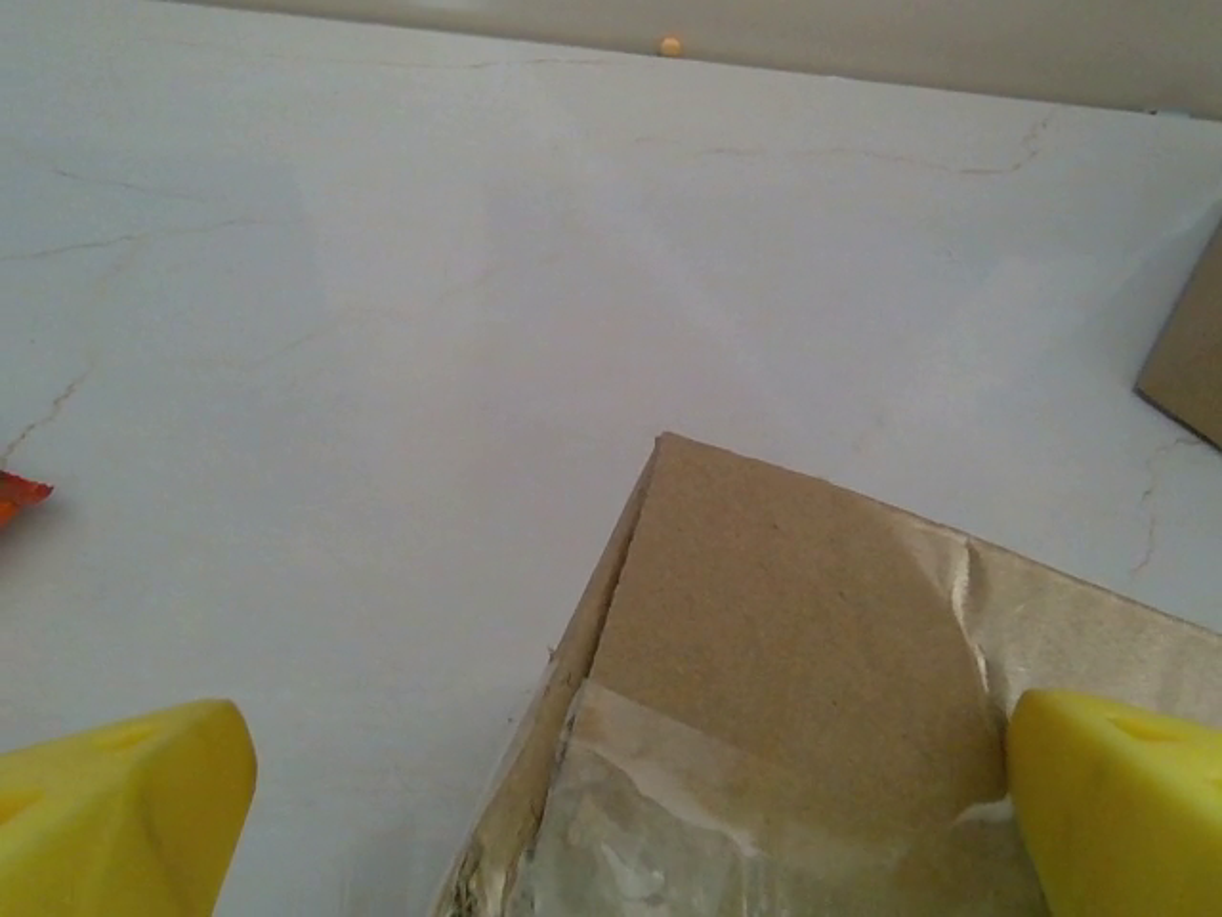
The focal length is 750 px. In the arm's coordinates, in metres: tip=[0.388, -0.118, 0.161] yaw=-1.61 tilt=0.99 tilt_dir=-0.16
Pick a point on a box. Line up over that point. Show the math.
Box: at (795, 658)
Going straight down, the gripper lands at: (624, 737)
Error right in the picture ≈ 0.021 m
Error up in the picture ≈ 0.009 m
Picture right, in the arm's axes = (cos(yaw), sin(yaw)) = (cos(-1.61), sin(-1.61)) = (-0.039, -0.999)
Picture up, in the arm's axes = (-sin(yaw), cos(yaw)) = (0.999, -0.039)
Move = error right × picture right + error up × picture up = 0.021 × (-0.039, -0.999) + 0.009 × (0.999, -0.039) = (0.008, -0.021) m
Goal = tip + move = (0.388, -0.118) + (0.008, -0.021) = (0.396, -0.139) m
Length of the move = √(0.008² + (-0.021)²) = 0.022 m
Lined up before the move (within 0.02 m)? 0.022 ≥ 0.02, so no
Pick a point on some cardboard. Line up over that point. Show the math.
Cardboard: at (1180, 377)
Going straight down, the gripper lands at: (624, 737)
Error right in the picture ≈ 0.264 m
Error up in the picture ≈ 0.171 m
Picture right, in the arm's axes = (cos(yaw), sin(yaw)) = (cos(-1.61), sin(-1.61)) = (-0.039, -0.999)
Picture up, in the arm's axes = (-sin(yaw), cos(yaw)) = (0.999, -0.039)
Move = error right × picture right + error up × picture up = 0.264 × (-0.039, -0.999) + 0.171 × (0.999, -0.039) = (0.161, -0.270) m
Goal = tip + move = (0.388, -0.118) + (0.161, -0.270) = (0.549, -0.388) m
Length of the move = √(0.161² + (-0.270)²) = 0.314 m
Lined up before the move (within 0.02 m)? 0.314 ≥ 0.02, so no
